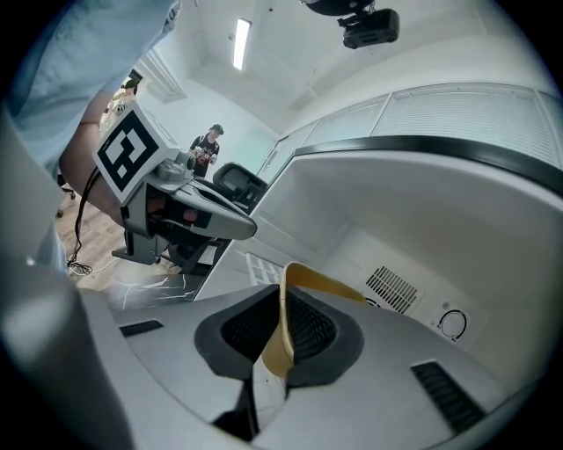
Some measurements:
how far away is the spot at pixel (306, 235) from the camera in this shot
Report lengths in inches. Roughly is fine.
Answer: ~11 inches
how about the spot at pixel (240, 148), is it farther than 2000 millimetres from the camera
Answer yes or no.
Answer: yes
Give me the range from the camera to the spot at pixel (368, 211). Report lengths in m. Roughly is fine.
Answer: ~0.18 metres
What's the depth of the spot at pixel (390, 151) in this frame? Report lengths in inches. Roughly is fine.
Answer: ~3 inches
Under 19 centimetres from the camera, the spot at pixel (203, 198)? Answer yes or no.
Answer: yes
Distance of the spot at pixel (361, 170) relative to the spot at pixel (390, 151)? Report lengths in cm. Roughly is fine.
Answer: ~4 centimetres
